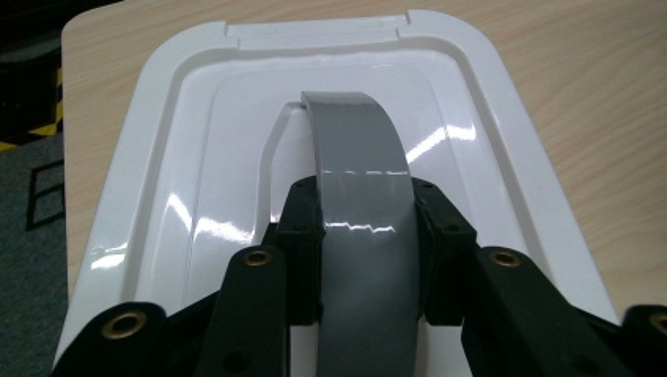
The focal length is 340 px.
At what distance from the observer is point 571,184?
188 millimetres

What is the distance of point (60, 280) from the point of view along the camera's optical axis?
0.831 m

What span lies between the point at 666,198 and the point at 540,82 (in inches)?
3.79

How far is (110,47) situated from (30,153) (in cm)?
106.9

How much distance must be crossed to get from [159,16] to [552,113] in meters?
0.307

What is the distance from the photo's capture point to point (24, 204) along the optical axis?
37.03 inches

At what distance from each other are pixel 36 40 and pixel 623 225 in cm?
179.1

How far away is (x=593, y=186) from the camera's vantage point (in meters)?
0.187

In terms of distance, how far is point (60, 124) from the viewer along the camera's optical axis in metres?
1.077

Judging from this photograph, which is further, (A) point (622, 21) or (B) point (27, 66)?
(B) point (27, 66)

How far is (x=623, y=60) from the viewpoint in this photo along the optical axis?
23.1 cm

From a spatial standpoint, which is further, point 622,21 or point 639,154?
point 622,21

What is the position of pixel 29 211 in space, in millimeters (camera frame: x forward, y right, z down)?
(929, -835, 62)

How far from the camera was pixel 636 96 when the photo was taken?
21.5cm

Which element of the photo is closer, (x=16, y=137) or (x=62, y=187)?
(x=62, y=187)

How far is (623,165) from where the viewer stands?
19.2 centimetres

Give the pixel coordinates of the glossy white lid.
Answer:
(156, 195)

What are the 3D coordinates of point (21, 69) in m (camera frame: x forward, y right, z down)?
(1.171, -1.078, -0.411)
